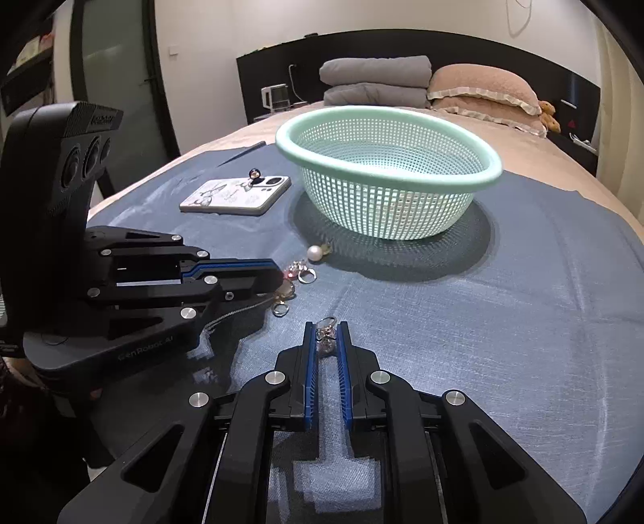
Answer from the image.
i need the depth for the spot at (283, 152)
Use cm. Maybe 16.8cm.
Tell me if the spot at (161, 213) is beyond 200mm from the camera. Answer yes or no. Yes
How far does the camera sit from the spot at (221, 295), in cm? Close to 11.9cm.
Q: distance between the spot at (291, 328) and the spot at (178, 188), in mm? Just about 374mm.
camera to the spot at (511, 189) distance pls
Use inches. The spot at (511, 189) sits about 10.3in away.
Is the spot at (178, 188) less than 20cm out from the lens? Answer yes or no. No
